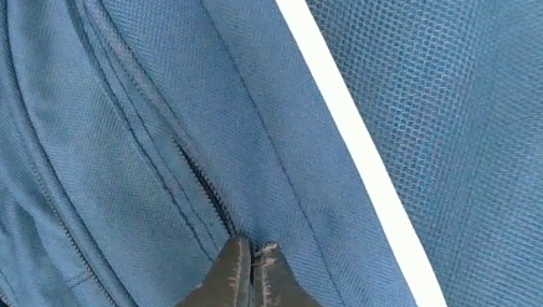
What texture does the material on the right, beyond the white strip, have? A mesh-like weave
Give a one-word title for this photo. Zipper
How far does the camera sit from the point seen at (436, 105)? The point seen at (436, 105) lies at roughly 7.1 inches from the camera.
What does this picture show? A gripper's dark jaws are at a zipper on blue fabric that has stitched seams, a white strip and a mesh-like section.
